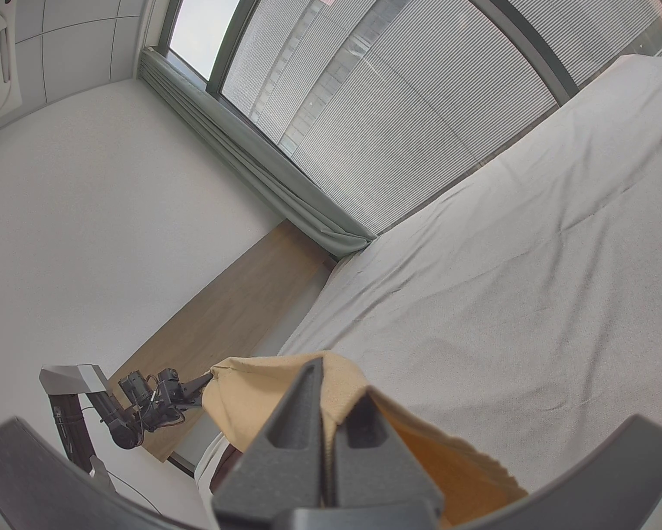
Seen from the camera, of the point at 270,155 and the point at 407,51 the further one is the point at 270,155.
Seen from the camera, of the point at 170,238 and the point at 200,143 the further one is the point at 200,143.
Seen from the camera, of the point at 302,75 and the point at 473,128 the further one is the point at 302,75.
